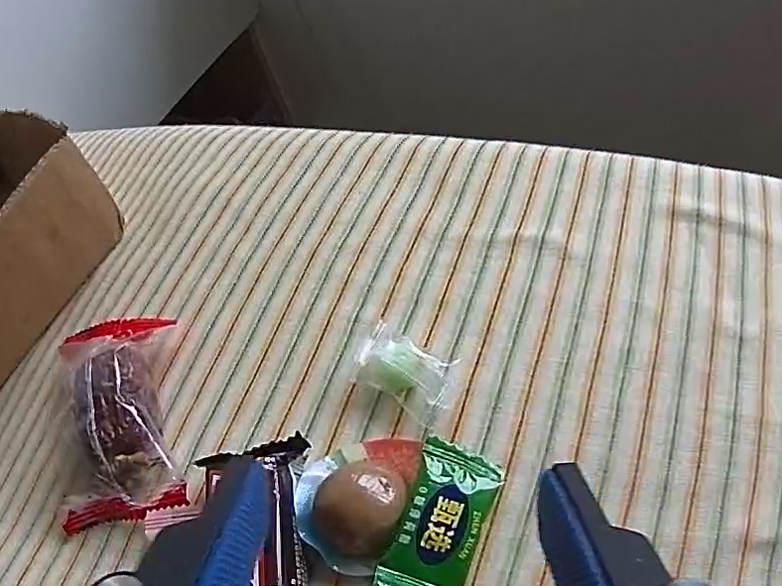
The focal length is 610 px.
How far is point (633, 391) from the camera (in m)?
0.179
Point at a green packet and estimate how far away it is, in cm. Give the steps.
Location: (456, 490)
Opposite edges: (405, 510), (479, 538)
Span in pixels = sqrt((479 - 405)^2 + (538 - 510)^2) = 79 px
True span ≈ 2.2 cm
Depth = focal length * true span / span in pixels = 610 * 2.2 / 79 = 17.0 cm
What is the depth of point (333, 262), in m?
0.235
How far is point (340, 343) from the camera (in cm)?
21.3
